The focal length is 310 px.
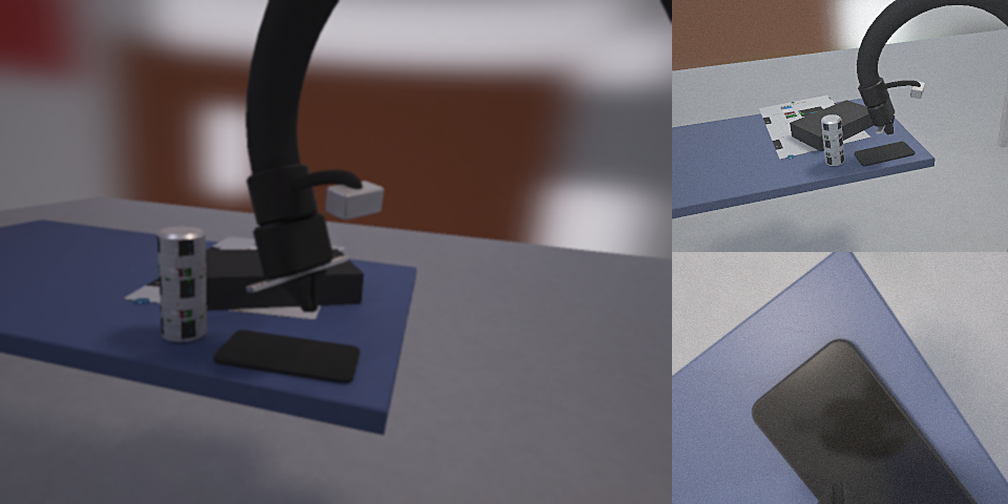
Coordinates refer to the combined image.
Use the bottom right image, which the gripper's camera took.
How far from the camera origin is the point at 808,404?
0.594 ft

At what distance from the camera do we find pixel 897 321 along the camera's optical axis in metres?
0.178

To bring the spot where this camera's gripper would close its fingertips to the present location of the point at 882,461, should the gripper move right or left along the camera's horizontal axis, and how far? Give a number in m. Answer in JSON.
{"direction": "right", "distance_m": 0.026}

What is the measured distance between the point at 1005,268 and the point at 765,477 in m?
0.913

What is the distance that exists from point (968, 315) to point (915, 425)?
0.808m

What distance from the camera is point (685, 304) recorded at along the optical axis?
966 mm

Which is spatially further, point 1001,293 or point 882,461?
point 1001,293

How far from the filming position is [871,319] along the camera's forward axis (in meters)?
0.179

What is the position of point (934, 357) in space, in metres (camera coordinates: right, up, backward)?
(0.280, 0.062, -0.914)

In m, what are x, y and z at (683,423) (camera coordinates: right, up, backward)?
(-0.102, -0.030, -0.200)

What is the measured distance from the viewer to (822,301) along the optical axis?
0.180 m

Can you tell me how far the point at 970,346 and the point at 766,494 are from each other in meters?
0.837

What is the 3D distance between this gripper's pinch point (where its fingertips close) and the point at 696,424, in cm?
11.6

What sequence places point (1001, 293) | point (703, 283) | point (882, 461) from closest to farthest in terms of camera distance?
point (882, 461) → point (1001, 293) → point (703, 283)

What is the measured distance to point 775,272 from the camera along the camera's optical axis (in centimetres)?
92.4

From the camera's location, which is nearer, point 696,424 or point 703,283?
point 696,424

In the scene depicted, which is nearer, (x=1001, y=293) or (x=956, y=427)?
(x=956, y=427)

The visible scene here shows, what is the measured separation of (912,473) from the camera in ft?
0.594

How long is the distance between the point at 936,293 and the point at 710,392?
0.820 metres

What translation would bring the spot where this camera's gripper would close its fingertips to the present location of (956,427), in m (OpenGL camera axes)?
(0.070, 0.022, -0.050)

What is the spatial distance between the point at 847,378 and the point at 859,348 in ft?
0.065

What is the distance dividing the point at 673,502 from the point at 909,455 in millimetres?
162

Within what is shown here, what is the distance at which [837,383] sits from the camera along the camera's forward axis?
0.178m

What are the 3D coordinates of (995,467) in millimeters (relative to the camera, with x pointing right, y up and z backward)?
(93, -54, -185)

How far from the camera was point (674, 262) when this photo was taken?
0.950m

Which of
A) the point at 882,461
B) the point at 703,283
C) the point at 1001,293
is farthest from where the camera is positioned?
the point at 703,283
